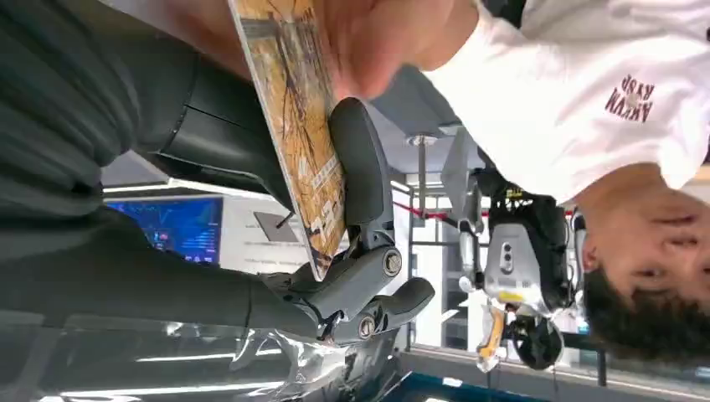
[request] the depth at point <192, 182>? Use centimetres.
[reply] Around 94.6 cm.
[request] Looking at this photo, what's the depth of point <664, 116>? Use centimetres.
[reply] 54.0 cm.
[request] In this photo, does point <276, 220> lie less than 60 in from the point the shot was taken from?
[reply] no
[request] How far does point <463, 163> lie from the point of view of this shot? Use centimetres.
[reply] 354.4 cm or so.
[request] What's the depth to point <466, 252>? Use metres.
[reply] Depth: 1.879 m.
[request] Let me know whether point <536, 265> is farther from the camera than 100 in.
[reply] no
